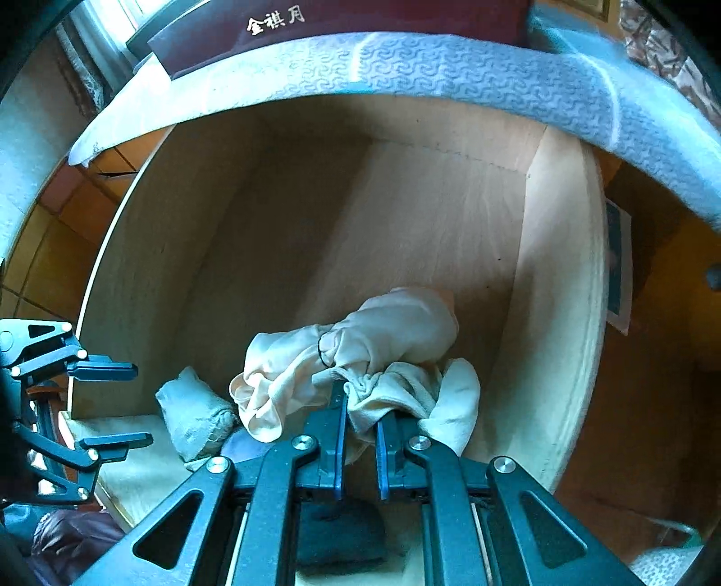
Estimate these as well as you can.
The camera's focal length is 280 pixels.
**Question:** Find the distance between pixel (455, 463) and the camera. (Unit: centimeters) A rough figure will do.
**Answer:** 6 cm

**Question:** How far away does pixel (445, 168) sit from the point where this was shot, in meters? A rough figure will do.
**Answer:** 0.20 m

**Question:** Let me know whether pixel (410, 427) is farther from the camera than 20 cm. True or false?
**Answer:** false

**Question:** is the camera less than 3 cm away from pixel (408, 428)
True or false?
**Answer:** false

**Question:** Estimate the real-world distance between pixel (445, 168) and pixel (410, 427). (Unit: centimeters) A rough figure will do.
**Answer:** 21 cm

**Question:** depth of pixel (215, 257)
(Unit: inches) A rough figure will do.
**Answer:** 9 in

